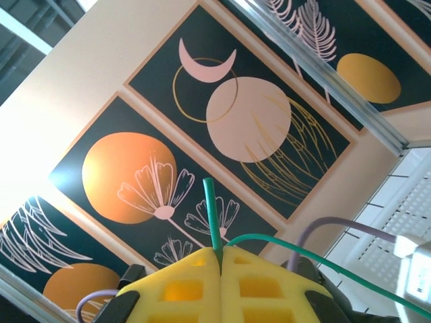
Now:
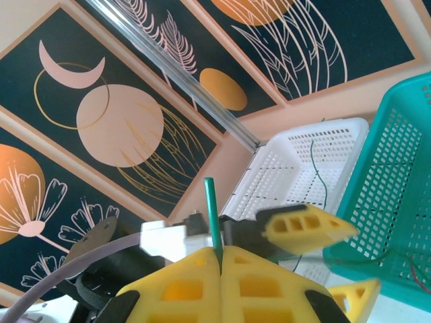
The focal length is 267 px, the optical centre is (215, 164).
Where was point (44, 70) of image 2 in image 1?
[182, 66]
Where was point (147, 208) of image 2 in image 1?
[266, 207]
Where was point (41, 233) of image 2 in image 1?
[171, 218]
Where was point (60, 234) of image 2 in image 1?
[186, 221]
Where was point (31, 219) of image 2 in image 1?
[164, 203]
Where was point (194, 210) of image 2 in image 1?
[317, 214]
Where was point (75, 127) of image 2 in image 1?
[205, 120]
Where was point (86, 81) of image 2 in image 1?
[217, 74]
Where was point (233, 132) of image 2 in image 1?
[372, 130]
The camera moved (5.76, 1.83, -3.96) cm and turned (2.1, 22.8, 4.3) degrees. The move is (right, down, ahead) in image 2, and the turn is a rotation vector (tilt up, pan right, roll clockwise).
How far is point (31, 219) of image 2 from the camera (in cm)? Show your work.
Same point in image 1: (164, 203)
Lens distortion: small
Corrected for the turn = (164, 203) rotated by (-2.1, -22.8, -4.3) degrees = (41, 230)
Shift in y = 230 - 219 = 11 px
Pixels from centre = 230 - 164 = 66 px
Depth = (focal length · move down - pixels from centre · move ahead) / shift = (267 · 1.83 - 66 · (-3.96)) / 11 = (488.61 - (-261.36)) / 11 = 749.97 / 11 = 68.2 cm
